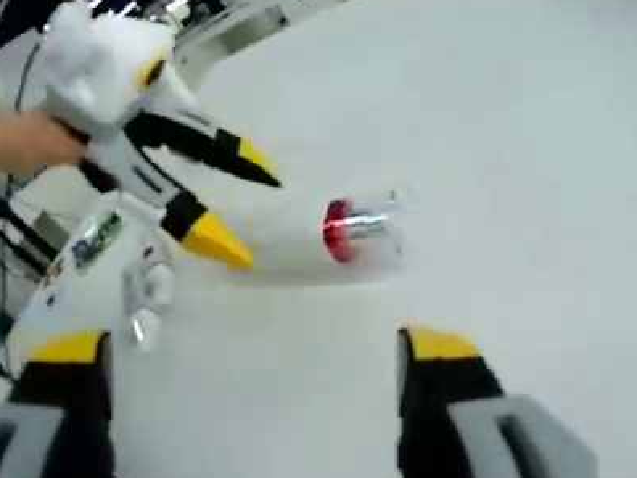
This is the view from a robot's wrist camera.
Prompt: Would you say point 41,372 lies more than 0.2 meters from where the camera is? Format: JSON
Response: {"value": false}

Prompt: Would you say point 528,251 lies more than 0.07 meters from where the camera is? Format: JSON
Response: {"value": true}

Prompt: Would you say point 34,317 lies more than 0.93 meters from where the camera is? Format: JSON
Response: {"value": false}

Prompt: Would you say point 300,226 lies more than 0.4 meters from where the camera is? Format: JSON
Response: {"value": false}

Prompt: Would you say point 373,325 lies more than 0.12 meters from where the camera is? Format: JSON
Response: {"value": true}

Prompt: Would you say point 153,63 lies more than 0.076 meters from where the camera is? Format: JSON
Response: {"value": true}

